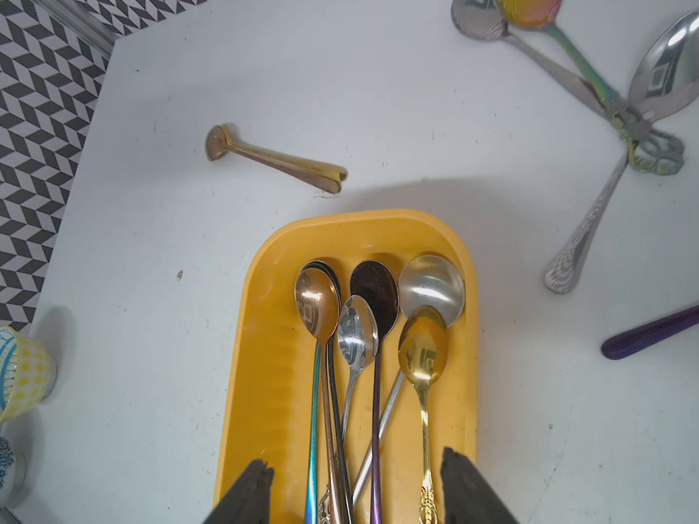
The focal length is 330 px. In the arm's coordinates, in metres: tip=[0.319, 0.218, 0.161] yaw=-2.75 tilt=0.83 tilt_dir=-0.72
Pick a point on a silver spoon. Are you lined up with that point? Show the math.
Silver spoon: at (677, 67)
Where the gripper would land if lowered straight down: (431, 414)
Gap right in the picture ≈ 0.161 m
Gap up in the picture ≈ 0.200 m
Picture right, in the arm's axes = (cos(yaw), sin(yaw)) = (cos(-2.75), sin(-2.75)) = (-0.924, -0.382)
Picture up, in the arm's axes = (-sin(yaw), cos(yaw)) = (0.382, -0.924)
Move = gap right * picture right + gap up * picture up = 0.161 * (-0.924, -0.382) + 0.200 * (0.382, -0.924) = (-0.072, -0.246) m
New position = tip + move = (0.319, 0.218) + (-0.072, -0.246) = (0.247, -0.028) m
Distance to move = sqrt((-0.072)^2 + (-0.246)^2) = 0.256 m
Lined up (within 0.02 m)? 0.256 >= 0.02, so no
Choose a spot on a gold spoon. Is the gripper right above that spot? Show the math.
Gold spoon: at (319, 174)
Where the gripper would land if lowered straight down: (431, 414)
Gap right in the picture ≈ -0.087 m
Gap up in the picture ≈ 0.191 m
Picture right, in the arm's axes = (cos(yaw), sin(yaw)) = (cos(-2.75), sin(-2.75)) = (-0.924, -0.382)
Picture up, in the arm's axes = (-sin(yaw), cos(yaw)) = (0.382, -0.924)
Move = gap right * picture right + gap up * picture up = -0.087 * (-0.924, -0.382) + 0.191 * (0.382, -0.924) = (0.153, -0.143) m
New position = tip + move = (0.319, 0.218) + (0.153, -0.143) = (0.472, 0.075) m
Distance to move = sqrt(0.153^2 + (-0.143)^2) = 0.209 m
Lined up (within 0.02 m)? 0.209 >= 0.02, so no
